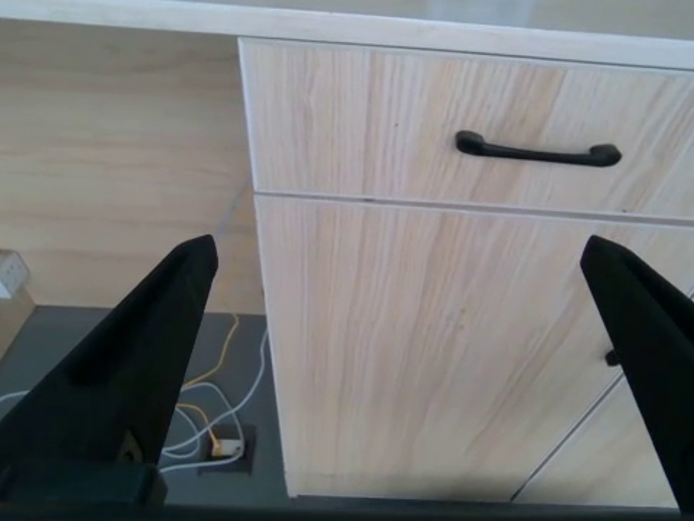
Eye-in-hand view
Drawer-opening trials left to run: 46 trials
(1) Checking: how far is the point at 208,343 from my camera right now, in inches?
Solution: around 51.9 inches
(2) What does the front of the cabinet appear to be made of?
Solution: Light wood or wood-effect board
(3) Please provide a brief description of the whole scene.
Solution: The photo shows a pale cabinet with streaked grain beneath a countertop, with a closed drawer above a closed lower section. To the left is an open space where white and yellow cables lie on a dark grey floor. Two black gripper fingers extend into view from the left and right edges.
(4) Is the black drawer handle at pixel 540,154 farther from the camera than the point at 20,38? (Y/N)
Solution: N
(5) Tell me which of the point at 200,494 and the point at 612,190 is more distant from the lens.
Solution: the point at 200,494
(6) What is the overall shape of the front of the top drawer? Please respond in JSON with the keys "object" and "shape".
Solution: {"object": "top drawer front", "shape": "rectangular"}
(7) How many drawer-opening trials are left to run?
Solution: There are 46 trials left to run.
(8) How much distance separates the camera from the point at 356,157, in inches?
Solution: around 13.9 inches
